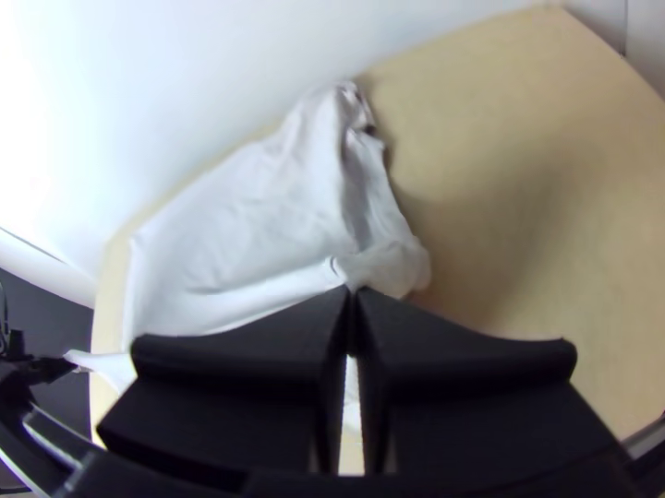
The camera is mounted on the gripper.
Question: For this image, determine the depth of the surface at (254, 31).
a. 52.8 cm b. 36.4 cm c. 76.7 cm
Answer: b

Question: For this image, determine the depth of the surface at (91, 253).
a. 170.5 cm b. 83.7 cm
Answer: b

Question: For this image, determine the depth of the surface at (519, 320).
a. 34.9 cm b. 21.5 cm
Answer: b

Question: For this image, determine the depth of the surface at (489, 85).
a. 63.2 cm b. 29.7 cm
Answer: b

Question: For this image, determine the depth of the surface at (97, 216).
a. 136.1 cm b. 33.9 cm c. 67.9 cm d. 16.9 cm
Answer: c

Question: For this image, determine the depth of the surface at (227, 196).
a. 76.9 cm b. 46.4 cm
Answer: b

